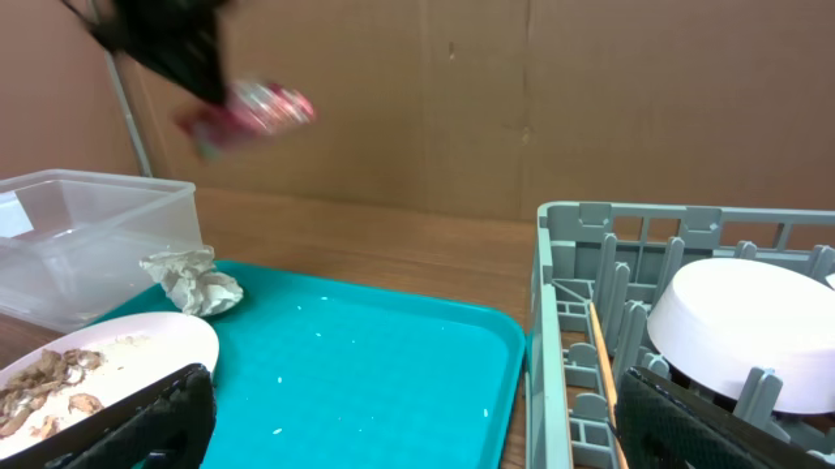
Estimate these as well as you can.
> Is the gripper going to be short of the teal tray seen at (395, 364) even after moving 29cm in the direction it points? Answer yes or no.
no
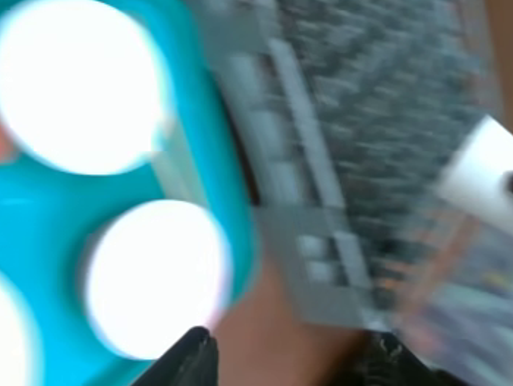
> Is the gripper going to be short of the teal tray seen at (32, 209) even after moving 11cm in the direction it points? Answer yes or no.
yes
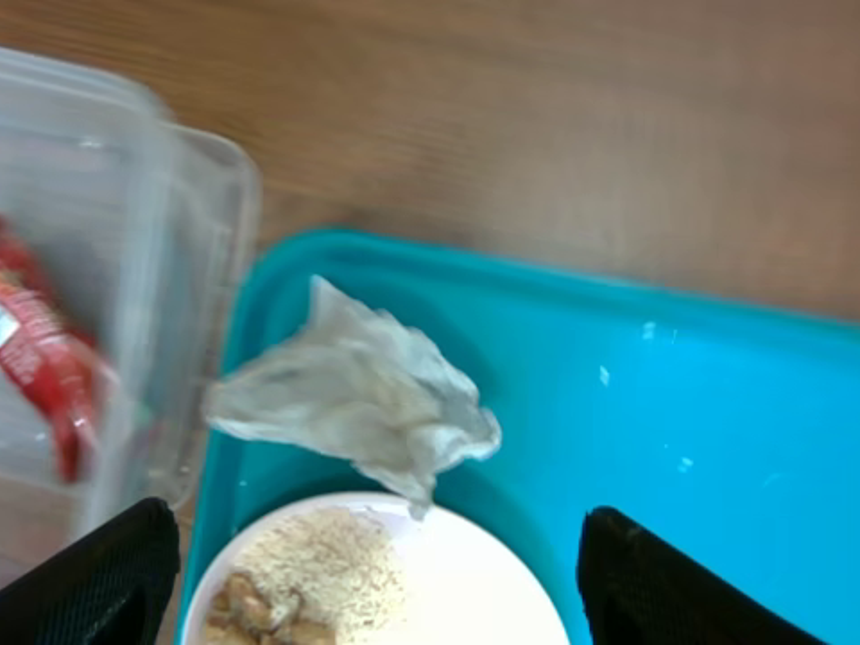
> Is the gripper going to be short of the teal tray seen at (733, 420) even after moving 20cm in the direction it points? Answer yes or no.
no
